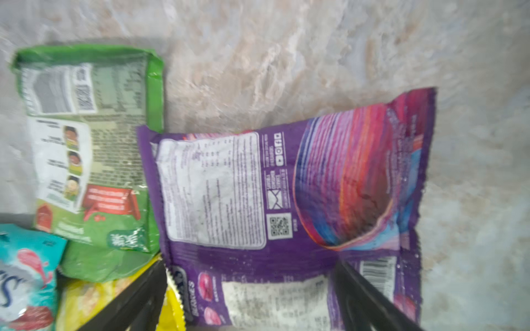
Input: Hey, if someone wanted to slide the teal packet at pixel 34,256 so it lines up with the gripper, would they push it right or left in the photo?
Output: right
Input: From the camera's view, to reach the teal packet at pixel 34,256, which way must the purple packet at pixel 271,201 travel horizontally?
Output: left
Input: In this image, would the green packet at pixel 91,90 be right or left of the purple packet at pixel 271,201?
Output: left
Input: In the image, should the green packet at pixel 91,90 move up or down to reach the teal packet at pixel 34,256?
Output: down
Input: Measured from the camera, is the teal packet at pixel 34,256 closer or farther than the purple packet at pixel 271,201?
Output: farther
